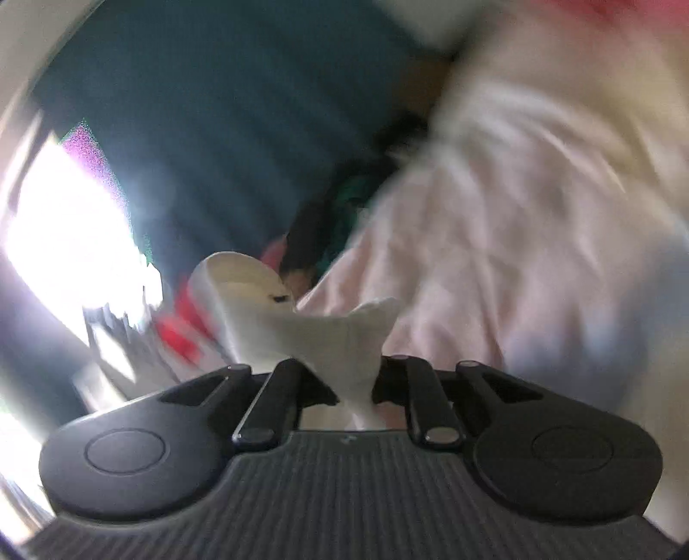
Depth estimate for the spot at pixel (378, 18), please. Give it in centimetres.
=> 125 centimetres
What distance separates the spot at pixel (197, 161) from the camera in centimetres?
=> 128 centimetres
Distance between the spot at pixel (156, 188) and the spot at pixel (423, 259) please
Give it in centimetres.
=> 145 centimetres
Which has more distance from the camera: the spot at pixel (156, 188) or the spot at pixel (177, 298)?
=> the spot at pixel (156, 188)
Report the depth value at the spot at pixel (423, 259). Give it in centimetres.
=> 26 centimetres
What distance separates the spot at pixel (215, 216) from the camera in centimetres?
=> 136 centimetres
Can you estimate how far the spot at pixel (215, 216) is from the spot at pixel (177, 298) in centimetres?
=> 44 centimetres
